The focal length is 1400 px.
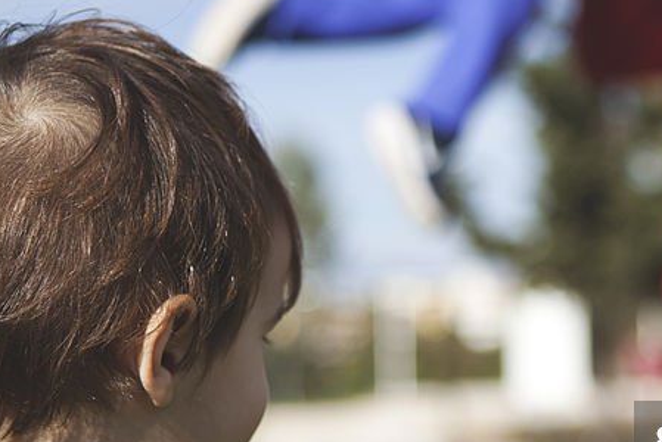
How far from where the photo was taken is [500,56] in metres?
2.65

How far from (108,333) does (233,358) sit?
14 cm

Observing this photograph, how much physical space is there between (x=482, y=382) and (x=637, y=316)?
16947 mm

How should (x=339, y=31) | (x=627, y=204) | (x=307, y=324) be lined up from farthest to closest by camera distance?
(x=307, y=324) > (x=627, y=204) > (x=339, y=31)

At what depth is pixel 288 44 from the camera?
2825 mm

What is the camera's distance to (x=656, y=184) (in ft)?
44.7

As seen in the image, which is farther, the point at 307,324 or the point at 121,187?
the point at 307,324

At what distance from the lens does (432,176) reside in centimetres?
244

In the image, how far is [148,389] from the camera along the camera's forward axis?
1171 mm

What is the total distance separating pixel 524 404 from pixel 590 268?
11.6 meters

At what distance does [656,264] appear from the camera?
531 inches

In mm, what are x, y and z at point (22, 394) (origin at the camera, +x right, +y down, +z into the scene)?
(-250, 142, 1175)

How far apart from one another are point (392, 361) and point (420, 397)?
2262mm

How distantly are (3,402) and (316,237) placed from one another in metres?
46.8

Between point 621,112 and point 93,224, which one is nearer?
point 93,224

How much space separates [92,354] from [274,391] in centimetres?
3097

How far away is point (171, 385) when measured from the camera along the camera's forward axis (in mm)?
1191

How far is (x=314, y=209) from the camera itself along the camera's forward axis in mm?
46290

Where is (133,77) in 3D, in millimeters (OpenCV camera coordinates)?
(-167, -122, 1228)

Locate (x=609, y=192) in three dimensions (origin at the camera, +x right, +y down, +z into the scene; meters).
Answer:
(2.76, -0.29, 13.76)

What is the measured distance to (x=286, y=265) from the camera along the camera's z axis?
1313 mm

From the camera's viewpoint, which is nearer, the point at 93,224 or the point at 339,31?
the point at 93,224

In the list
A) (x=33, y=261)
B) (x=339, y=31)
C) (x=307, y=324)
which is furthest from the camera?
(x=307, y=324)
